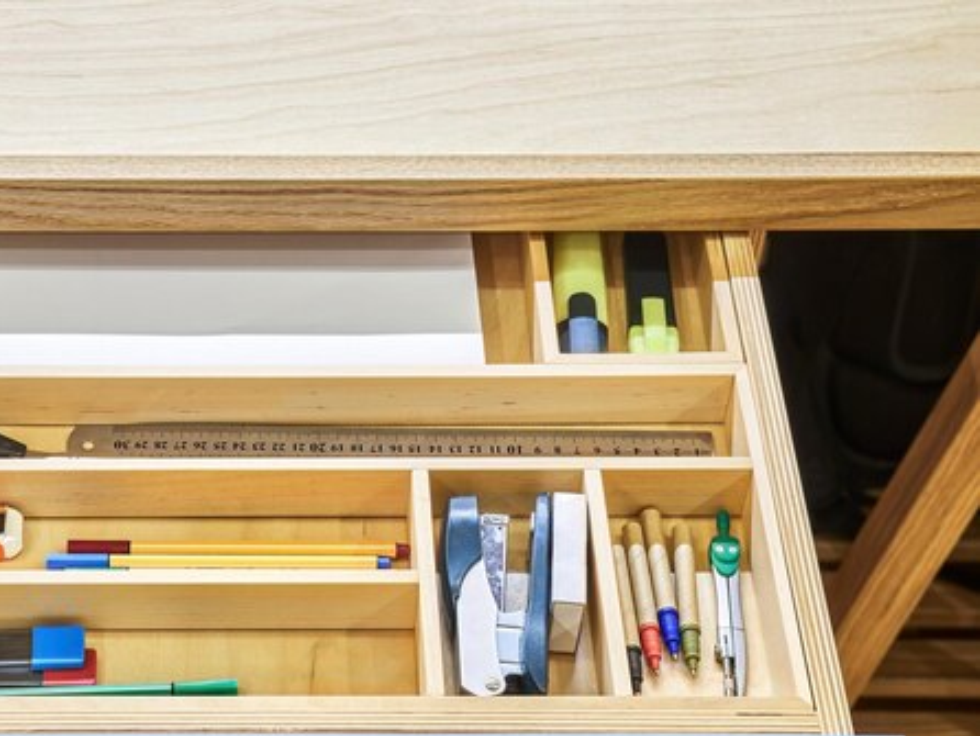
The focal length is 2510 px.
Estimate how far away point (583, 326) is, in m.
1.212
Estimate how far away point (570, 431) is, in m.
1.193
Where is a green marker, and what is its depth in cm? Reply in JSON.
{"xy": [113, 690], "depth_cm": 111.7}
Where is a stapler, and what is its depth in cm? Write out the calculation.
Location: (497, 600)
Edge pixels: (477, 497), (508, 693)
Span in the image = sqrt((508 - 477)^2 + (693 - 497)^2) = 198 px
True span: about 9.0 cm
Distance from the camera = focal length * true span / span in the image = 2510 * 9.0 / 198 = 114.1 cm
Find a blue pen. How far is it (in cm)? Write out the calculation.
Location: (662, 581)
Edge pixels: (649, 508), (675, 658)
Span in the image = sqrt((675 - 649)^2 + (658 - 508)^2) = 152 px
True span: about 7.0 cm
Distance from the camera = focal length * true span / span in the image = 2510 * 7.0 / 152 = 115.6 cm
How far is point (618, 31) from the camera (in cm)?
118.1
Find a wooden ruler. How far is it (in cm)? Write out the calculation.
Location: (381, 442)
Edge pixels: (69, 442), (710, 442)
Span in the image = 710 - 69 = 641 px
True span: about 30.3 cm
Distance from the camera = focal length * true span / span in the image = 2510 * 30.3 / 641 = 118.6 cm
